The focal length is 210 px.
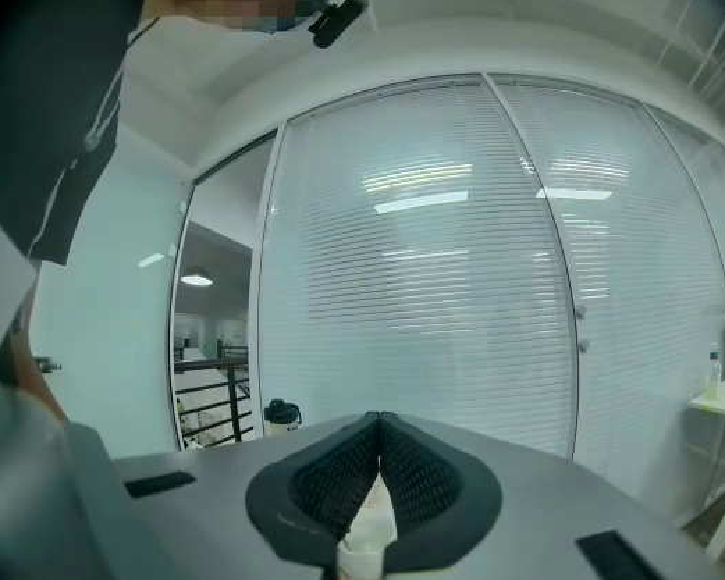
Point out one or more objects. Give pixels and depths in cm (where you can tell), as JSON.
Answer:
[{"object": "cup", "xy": [363, 544]}, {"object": "bottle", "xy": [280, 416], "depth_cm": 52.4}]

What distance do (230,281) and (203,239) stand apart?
459mm

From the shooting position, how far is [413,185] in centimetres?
69.8

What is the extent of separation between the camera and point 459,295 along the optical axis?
1.876ft

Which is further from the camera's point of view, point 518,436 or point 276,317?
point 276,317

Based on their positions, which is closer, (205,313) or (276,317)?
(276,317)

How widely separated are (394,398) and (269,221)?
866 millimetres

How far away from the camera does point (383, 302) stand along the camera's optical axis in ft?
2.12

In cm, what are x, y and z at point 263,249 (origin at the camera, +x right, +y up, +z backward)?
(-42.1, 17.5, -85.7)

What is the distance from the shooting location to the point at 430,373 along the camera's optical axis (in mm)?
553

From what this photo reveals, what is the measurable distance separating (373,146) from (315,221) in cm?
40.4

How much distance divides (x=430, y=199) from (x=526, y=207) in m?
0.32

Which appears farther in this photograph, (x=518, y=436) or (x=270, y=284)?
(x=270, y=284)

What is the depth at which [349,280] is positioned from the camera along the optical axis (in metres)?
0.70

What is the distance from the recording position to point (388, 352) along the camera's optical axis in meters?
0.61

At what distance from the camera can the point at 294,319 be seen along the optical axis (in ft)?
2.44

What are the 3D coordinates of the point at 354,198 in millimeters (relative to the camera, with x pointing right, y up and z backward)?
(-34, 348, -769)

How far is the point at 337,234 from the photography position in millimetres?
757
